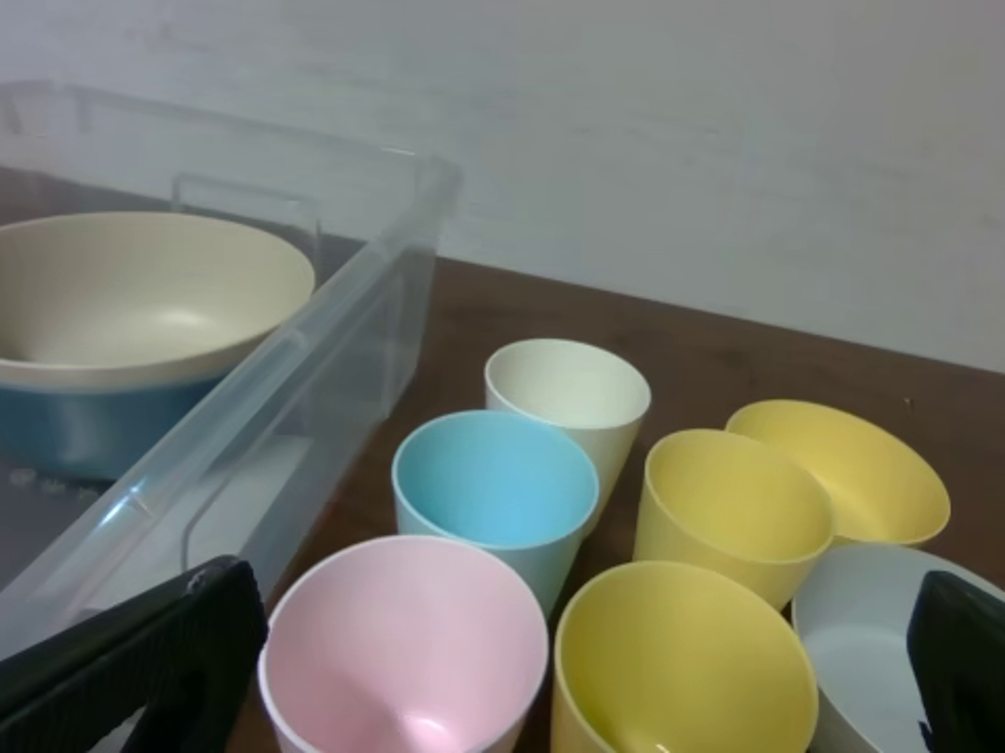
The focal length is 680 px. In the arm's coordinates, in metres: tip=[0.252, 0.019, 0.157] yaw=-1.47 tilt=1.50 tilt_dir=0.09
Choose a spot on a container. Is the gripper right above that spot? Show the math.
Container: pixel (179, 511)
Going straight down, the gripper lands: below the image
Offset right in the image ≈ -0.094 m
Offset up in the image ≈ 0.064 m
Image right, in the arm's axes = (cos(yaw), sin(yaw)) = (cos(-1.47), sin(-1.47)) = (0.101, -0.995)
Image up, in the arm's axes = (-sin(yaw), cos(yaw)) = (0.995, 0.101)
Move = offset right * image right + offset up * image up = -0.094 * (0.101, -0.995) + 0.064 * (0.995, 0.101) = (0.054, 0.100) m
Goal = tip + move = (0.252, 0.019) + (0.054, 0.100) = (0.306, 0.119) m
Length of the move = sqrt(0.054^2 + 0.100^2) = 0.114 m
Lined up (within 0.02 m)? 0.114 >= 0.02, so no
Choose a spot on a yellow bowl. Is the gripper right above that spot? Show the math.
Yellow bowl: pixel (886, 490)
Going straight down, the gripper lands: below the image
Offset right in the image ≈ 0.198 m
Offset up in the image ≈ 0.244 m
Image right, in the arm's axes = (cos(yaw), sin(yaw)) = (cos(-1.47), sin(-1.47)) = (0.101, -0.995)
Image up, in the arm's axes = (-sin(yaw), cos(yaw)) = (0.995, 0.101)
Move = offset right * image right + offset up * image up = 0.198 * (0.101, -0.995) + 0.244 * (0.995, 0.101) = (0.263, -0.172) m
Goal = tip + move = (0.252, 0.019) + (0.263, -0.172) = (0.515, -0.153) m
Length of the move = sqrt(0.263^2 + (-0.172)^2) = 0.314 m
Lined up (within 0.02 m)? 0.314 >= 0.02, so no
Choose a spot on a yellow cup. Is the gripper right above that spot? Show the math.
Yellow cup: pixel (681, 662)
Going straight down, the gripper lands: below the image
Offset right in the image ≈ 0.052 m
Offset up in the image ≈ 0.094 m
Image right, in the arm's axes = (cos(yaw), sin(yaw)) = (cos(-1.47), sin(-1.47)) = (0.101, -0.995)
Image up, in the arm's axes = (-sin(yaw), cos(yaw)) = (0.995, 0.101)
Move = offset right * image right + offset up * image up = 0.052 * (0.101, -0.995) + 0.094 * (0.995, 0.101) = (0.099, -0.042) m
Goal = tip + move = (0.252, 0.019) + (0.099, -0.042) = (0.351, -0.023) m
Length of the move = sqrt(0.099^2 + (-0.042)^2) = 0.108 m
Lined up (within 0.02 m)? 0.108 >= 0.02, so no
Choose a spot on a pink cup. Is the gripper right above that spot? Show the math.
Pink cup: pixel (403, 662)
Going straight down, the gripper lands: below the image
Offset right in the image ≈ -0.045 m
Offset up in the image ≈ 0.093 m
Image right, in the arm's axes = (cos(yaw), sin(yaw)) = (cos(-1.47), sin(-1.47)) = (0.101, -0.995)
Image up, in the arm's axes = (-sin(yaw), cos(yaw)) = (0.995, 0.101)
Move = offset right * image right + offset up * image up = -0.045 * (0.101, -0.995) + 0.093 * (0.995, 0.101) = (0.088, 0.054) m
Goal = tip + move = (0.252, 0.019) + (0.088, 0.054) = (0.340, 0.073) m
Length of the move = sqrt(0.088^2 + 0.054^2) = 0.103 m
Lined up (within 0.02 m)? 0.103 >= 0.02, so no
